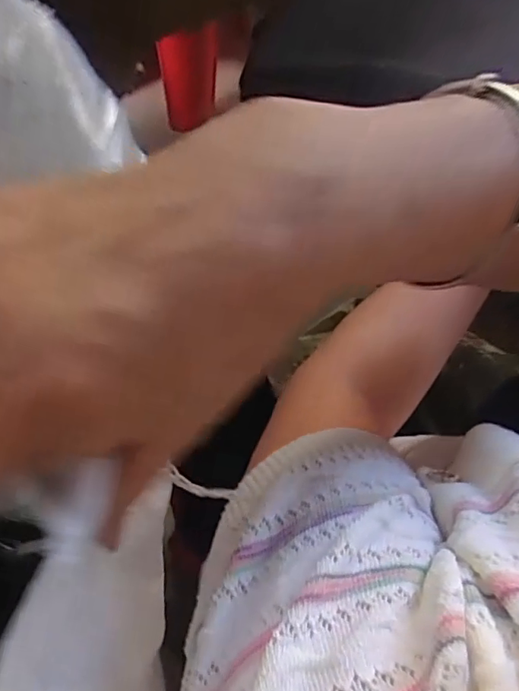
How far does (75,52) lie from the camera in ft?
0.723

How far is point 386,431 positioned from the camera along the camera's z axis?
32.7 centimetres

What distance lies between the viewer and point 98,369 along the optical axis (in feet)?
0.368

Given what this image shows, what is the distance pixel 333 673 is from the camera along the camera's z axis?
0.346 feet

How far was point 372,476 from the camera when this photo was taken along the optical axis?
19.2 cm

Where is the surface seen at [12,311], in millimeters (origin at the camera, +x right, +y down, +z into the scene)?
(-55, -5, 113)

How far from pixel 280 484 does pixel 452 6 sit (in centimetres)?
62.3

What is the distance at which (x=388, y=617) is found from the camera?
12.3cm

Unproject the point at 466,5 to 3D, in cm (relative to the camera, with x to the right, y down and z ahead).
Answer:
(18.7, -29.7, 67.8)

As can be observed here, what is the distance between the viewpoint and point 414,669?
10.8cm

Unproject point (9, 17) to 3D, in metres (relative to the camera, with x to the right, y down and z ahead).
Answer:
(-0.095, -0.110, 0.222)

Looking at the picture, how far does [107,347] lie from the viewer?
11.4cm

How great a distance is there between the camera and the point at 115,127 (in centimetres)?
23.3

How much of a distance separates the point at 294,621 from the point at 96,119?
20.4 cm

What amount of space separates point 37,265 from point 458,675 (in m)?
0.125
